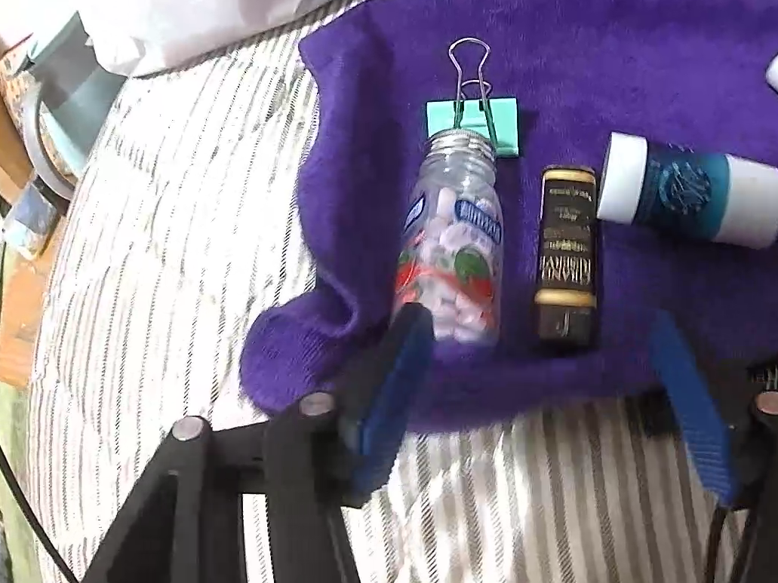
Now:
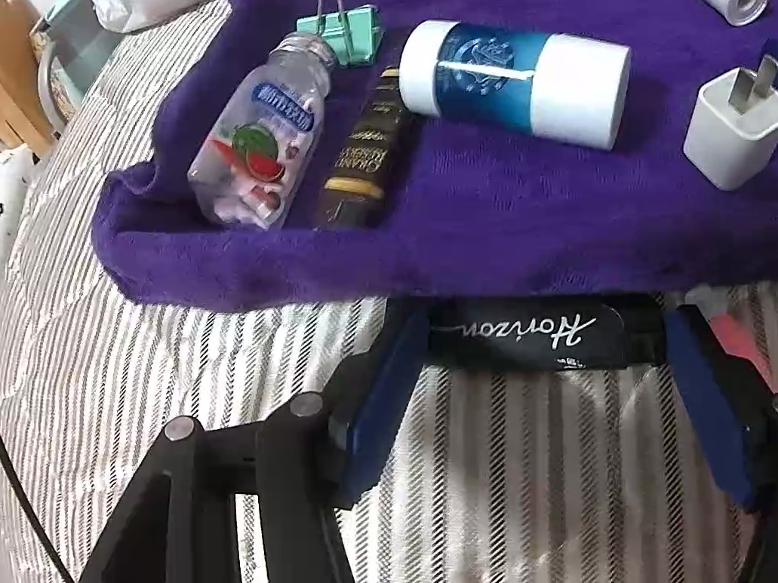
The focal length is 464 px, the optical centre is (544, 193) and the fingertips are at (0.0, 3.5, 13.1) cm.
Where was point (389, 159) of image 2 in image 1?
[592, 267]
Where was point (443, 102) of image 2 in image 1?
[641, 217]
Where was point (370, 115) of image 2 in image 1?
[556, 222]
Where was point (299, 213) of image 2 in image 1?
[508, 324]
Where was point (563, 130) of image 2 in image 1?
[737, 238]
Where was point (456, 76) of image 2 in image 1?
[661, 198]
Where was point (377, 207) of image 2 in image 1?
[594, 314]
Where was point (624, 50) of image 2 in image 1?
out of view
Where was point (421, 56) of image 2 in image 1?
[624, 176]
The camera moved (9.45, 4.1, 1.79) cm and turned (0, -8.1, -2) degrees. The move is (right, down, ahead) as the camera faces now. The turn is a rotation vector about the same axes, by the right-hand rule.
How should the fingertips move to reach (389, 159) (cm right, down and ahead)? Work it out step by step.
Match in image 1: (592, 267)
Lens distortion: small
Without the rotation = (592, 267) rotated by (0, 8.1, 2) degrees = (657, 272)
Parallax in x = 657 - 389 = 268 px
Pixels from centre = 657 - 544 = 113 px
Depth = (focal length * move right - pixels from centre * move ahead) / parallax = (464 * 9.45 - 113 * 1.79) / 268 = (4384.8 - 202.27) / 268 = 4182.53 / 268 = 15.6 cm
Right of the camera ~ -5.4 cm
Down from the camera ~ -1.2 cm
Offset = (right, down, depth) - fingertips = (-5.4, -1.2, 15.6) - (0.0, 3.5, 13.1) = (-5.4, -4.7, 2.5) cm
Between the fingers? no
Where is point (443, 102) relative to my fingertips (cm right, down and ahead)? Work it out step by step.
Match in image 1: (641, 217)
Lens distortion: small
Without the rotation = (641, 217) rotated by (0, 8.1, 2) degrees = (711, 223)
Parallax in x = 711 - 443 = 268 px
Pixels from centre = 711 - 544 = 167 px
Depth = (focal length * move right - pixels from centre * move ahead) / parallax = (464 * 9.45 - 167 * 1.79) / 268 = (4384.8 - 298.93) / 268 = 4085.87 / 268 = 15.2 cm
Right of the camera ~ -3.4 cm
Down from the camera ~ -3.1 cm
Offset = (right, down, depth) - fingertips = (-3.4, -3.1, 15.2) - (0.0, 3.5, 13.1) = (-3.4, -6.6, 2.1) cm
Between the fingers? no
